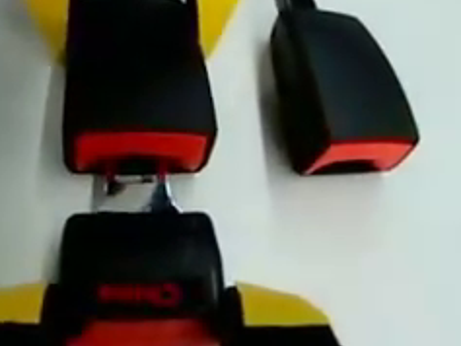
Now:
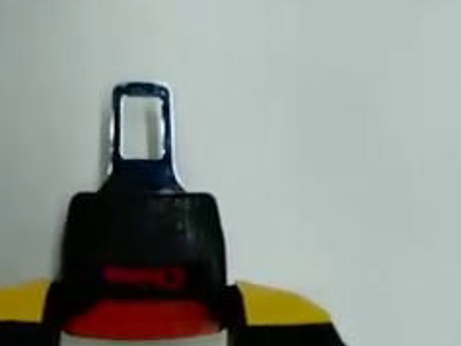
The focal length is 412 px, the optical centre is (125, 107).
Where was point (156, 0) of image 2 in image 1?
[381, 299]
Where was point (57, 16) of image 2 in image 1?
hidden
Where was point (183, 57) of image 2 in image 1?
out of view
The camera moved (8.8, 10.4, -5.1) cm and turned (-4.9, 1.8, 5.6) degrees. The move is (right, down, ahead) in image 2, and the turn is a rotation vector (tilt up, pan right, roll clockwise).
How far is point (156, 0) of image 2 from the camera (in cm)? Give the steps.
Same point in image 1: (381, 299)
Lens distortion: too large to triangulate
Depth by eye ≈ 18.6 cm
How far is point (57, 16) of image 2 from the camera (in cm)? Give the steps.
Same point in image 1: hidden, so can't triangulate
Depth by eye ≈ 18.1 cm
